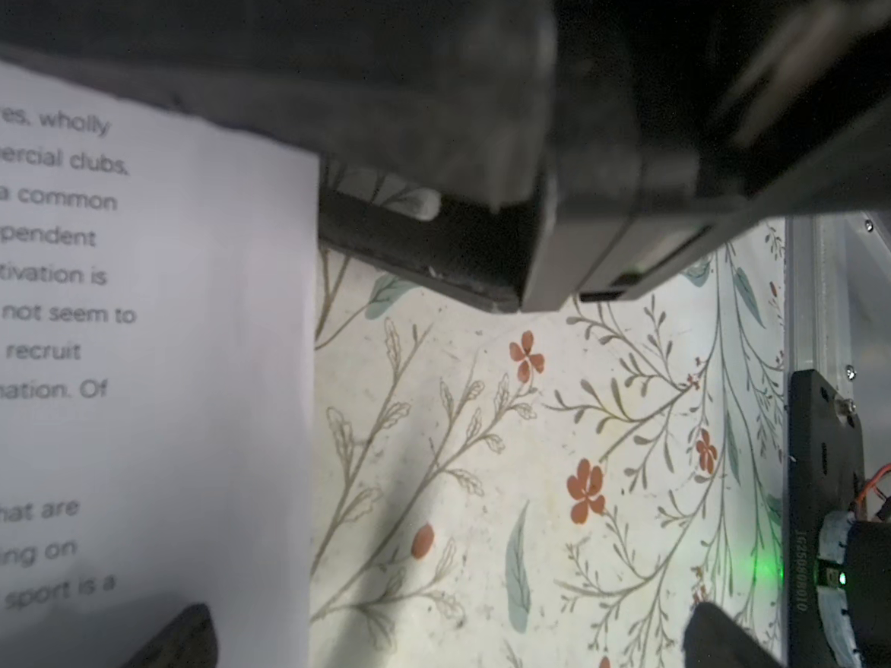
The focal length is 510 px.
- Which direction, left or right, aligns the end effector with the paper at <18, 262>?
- Left, that's it.
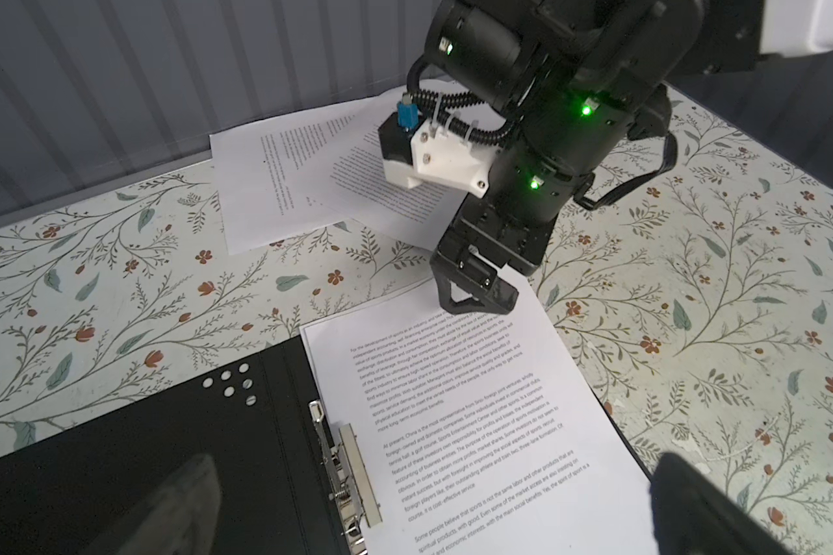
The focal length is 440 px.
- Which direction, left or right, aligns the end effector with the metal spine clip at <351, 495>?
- Left, that's it.
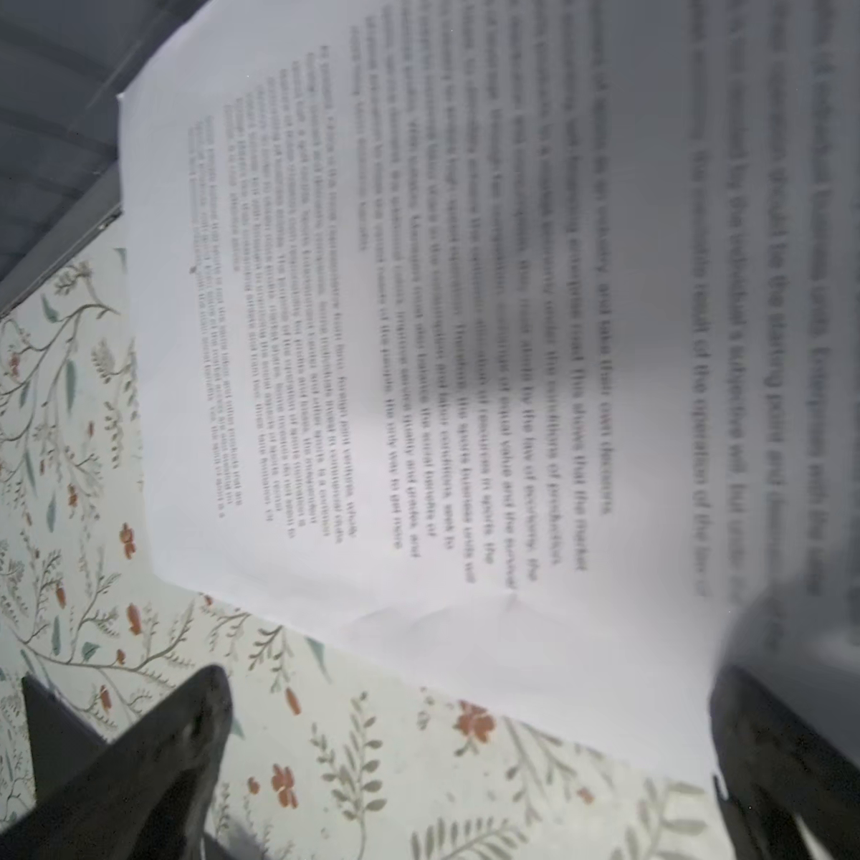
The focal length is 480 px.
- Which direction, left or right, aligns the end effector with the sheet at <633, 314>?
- Right, that's it.
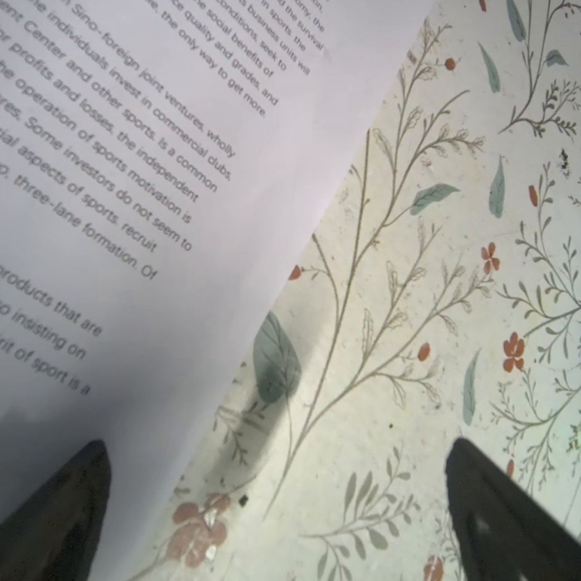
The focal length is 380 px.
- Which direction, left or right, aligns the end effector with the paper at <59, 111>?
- Left, that's it.
